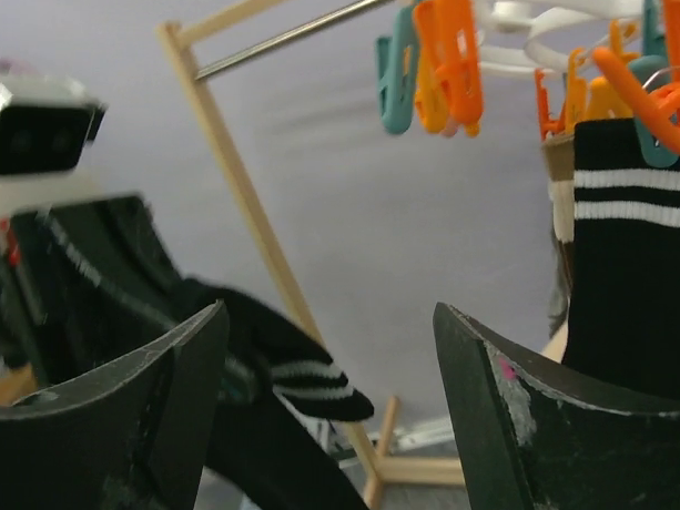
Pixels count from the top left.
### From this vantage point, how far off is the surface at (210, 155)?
Approx. 0.560 m.

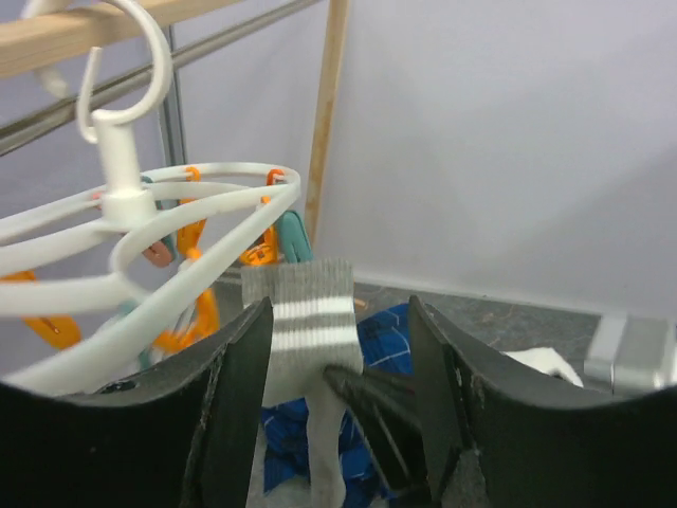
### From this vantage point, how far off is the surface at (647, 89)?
Approx. 0.653 m.

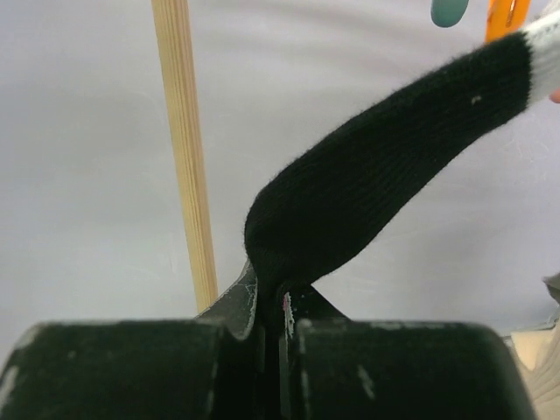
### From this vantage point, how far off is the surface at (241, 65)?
Approx. 0.328 m.

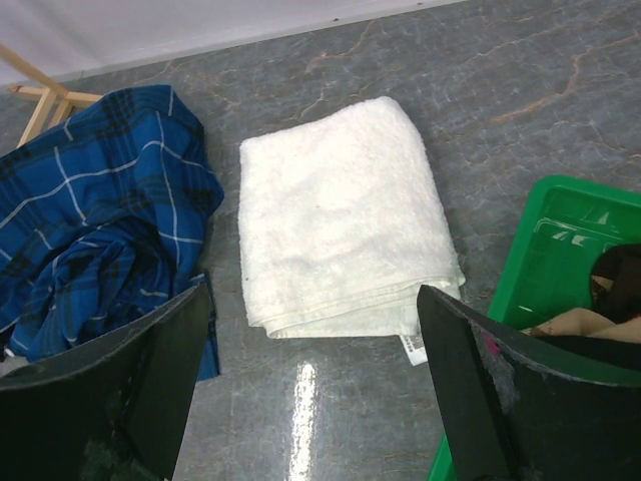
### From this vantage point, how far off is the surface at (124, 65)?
Approx. 0.613 m.

